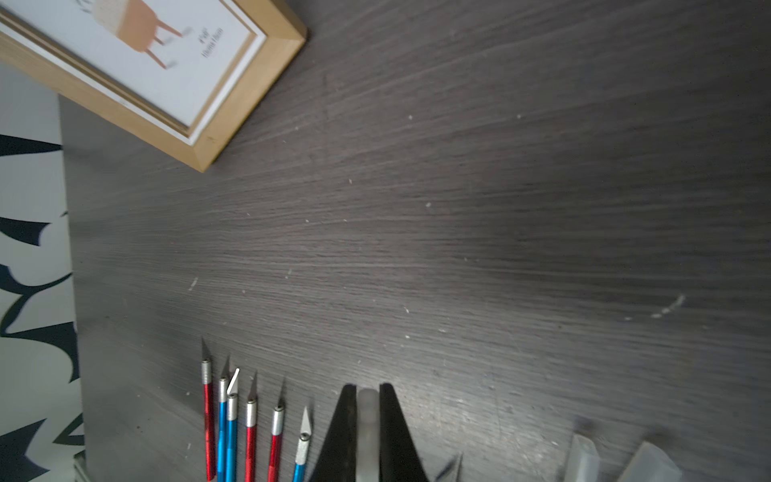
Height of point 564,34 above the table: 0 centimetres.
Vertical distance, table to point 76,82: 9 centimetres.
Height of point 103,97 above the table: 8 centimetres.
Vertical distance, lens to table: 14 centimetres.
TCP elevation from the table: 7 centimetres.
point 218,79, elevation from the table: 3 centimetres.
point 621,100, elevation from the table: 0 centimetres.
